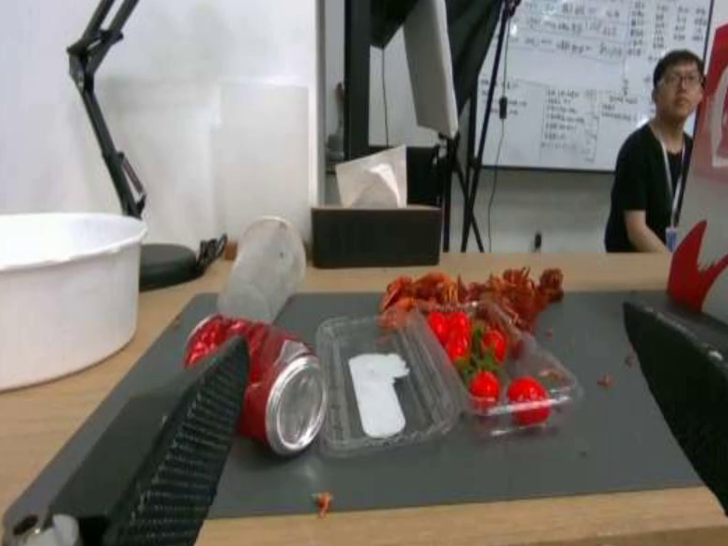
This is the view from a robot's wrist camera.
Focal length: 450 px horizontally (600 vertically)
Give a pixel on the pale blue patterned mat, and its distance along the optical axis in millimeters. Not visible.
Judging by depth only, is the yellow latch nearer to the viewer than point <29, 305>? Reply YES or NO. Can't see any yellow latch.
